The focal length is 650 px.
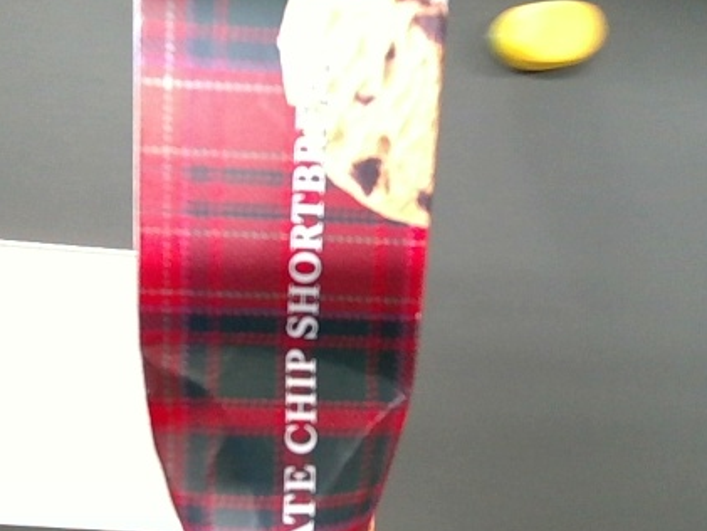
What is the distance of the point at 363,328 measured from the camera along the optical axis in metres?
0.083

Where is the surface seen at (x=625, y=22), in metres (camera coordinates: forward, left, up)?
(0.563, -0.226, 0.201)

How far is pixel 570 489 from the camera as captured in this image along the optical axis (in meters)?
0.595

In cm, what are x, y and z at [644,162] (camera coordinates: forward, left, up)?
(57.3, -25.0, 8.8)

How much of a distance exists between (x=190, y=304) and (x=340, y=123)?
1.14 inches

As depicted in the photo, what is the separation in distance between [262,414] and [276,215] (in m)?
0.025

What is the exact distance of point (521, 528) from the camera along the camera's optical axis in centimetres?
59.5

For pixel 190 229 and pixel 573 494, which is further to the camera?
pixel 573 494

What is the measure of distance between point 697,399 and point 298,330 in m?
0.619

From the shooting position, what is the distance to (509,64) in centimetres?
55.6

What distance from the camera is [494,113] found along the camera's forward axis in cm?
55.8

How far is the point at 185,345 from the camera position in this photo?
0.081m

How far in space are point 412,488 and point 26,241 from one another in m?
0.396

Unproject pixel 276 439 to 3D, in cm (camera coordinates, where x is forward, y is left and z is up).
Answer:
(8.2, 1.0, -2.2)

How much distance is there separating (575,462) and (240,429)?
578 millimetres

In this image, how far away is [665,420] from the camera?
1.956 feet

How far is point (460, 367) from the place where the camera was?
22.56 inches

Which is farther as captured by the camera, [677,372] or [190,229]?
[677,372]

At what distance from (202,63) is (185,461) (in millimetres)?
50

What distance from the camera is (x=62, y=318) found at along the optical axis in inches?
21.48

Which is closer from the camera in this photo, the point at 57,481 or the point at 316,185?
the point at 316,185
